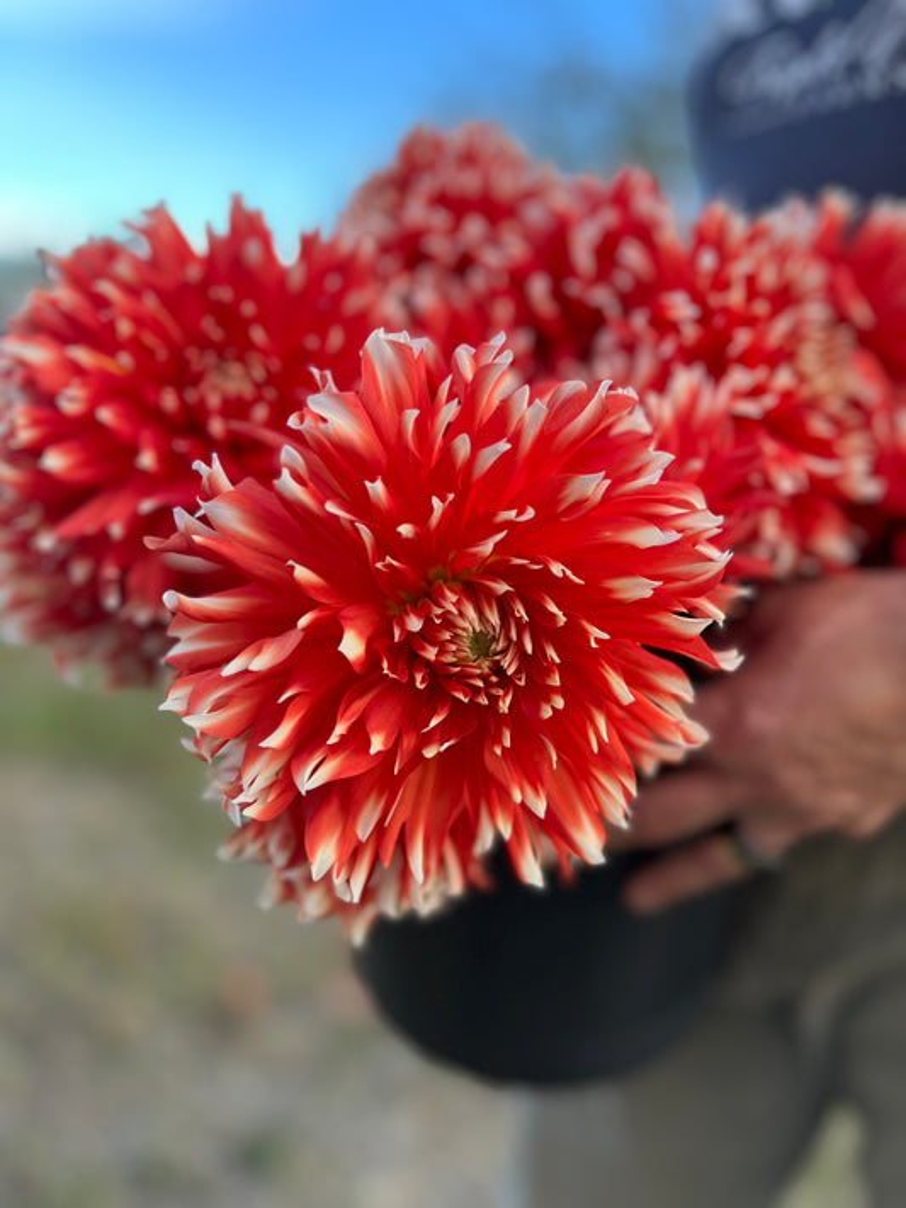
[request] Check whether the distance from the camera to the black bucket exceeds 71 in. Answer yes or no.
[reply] No.
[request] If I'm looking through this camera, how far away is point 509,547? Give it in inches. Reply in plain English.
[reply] Roughly 21.6 in from the viewpoint.
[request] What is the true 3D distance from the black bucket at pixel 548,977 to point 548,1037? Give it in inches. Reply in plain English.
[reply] The distance is about 1.8 in.
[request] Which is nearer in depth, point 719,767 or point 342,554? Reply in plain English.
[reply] It's point 342,554.
